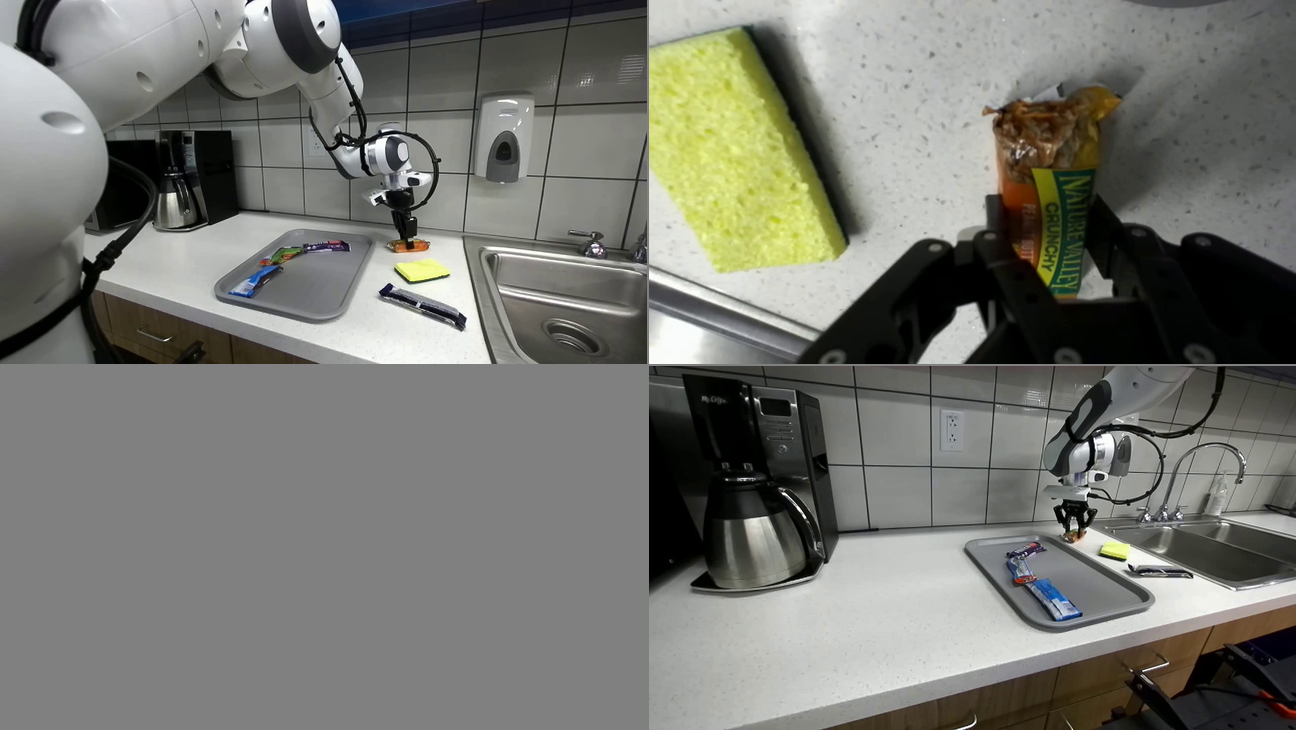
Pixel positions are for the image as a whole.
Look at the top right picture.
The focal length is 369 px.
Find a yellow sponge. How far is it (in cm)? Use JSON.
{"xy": [739, 157], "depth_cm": 15.9}
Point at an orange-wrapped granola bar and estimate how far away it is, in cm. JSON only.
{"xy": [1048, 144], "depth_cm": 13.6}
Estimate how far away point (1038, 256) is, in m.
0.16
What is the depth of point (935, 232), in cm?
19.3
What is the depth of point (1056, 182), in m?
0.14
